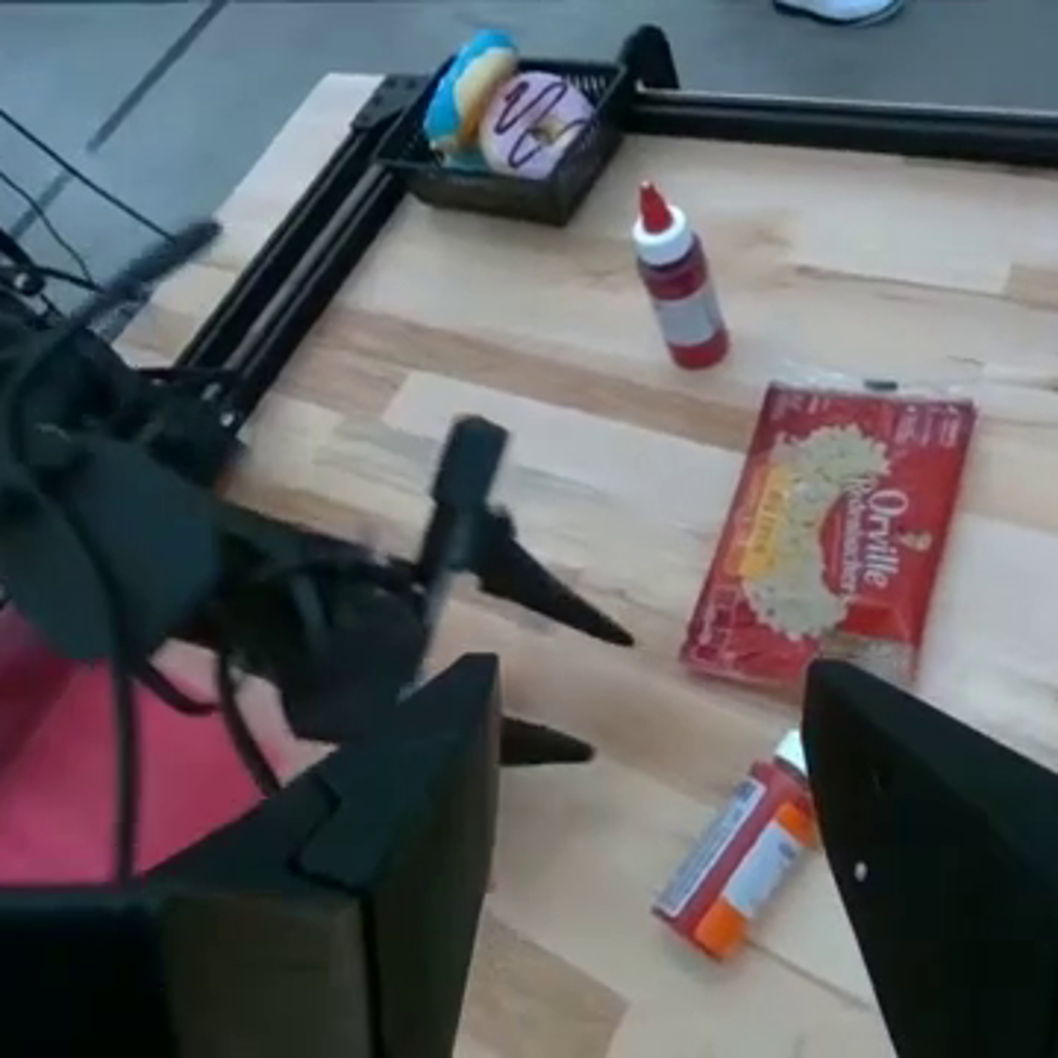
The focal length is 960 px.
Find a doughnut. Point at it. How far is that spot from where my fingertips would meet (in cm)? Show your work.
Where the fingertips would meet: at (658, 696), depth ≈ 10.9 cm
Doughnut: at (542, 113), depth ≈ 62.6 cm
Forward = object depth - fingertip depth = 62.6 - 10.9 = 51.7 cm
Right of the fingertips ≈ -2.6 cm
Down from the fingertips ≈ -29.5 cm
Straight-line distance = √(forward² + right² + down²) = √(51.7² + (-2.6)² + (-29.5)²) = 59.6 cm
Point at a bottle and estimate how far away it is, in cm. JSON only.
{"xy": [671, 263], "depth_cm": 48.3}
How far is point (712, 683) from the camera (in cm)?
45.2
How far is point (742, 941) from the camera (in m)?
0.392
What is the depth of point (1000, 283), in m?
0.509
